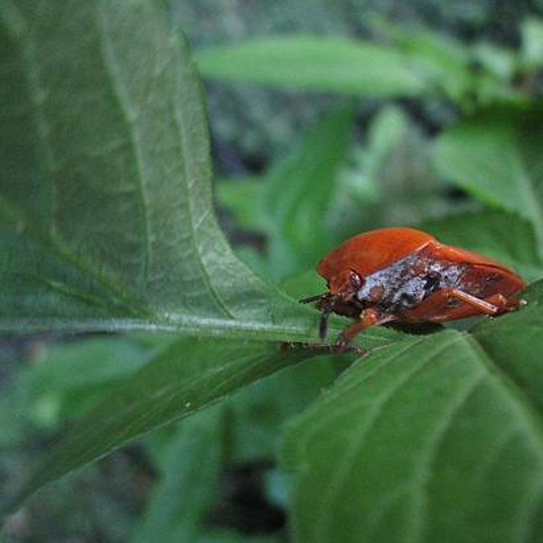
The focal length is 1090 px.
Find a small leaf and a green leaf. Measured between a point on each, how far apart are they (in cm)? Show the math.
Small leaf: pixel (159, 399), depth ≈ 7.3 cm
Green leaf: pixel (316, 66), depth ≈ 17.0 cm
Difference across the image ≈ 4.2 cm
Depth difference = 17.0 - 7.3 = 9.7 cm
Total distance = sqrt(difference across the image^2 + depth difference^2) = sqrt(4.2^2 + 9.7^2) = 10.6 cm
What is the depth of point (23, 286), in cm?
6.7
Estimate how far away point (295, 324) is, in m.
0.073
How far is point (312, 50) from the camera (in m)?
0.173
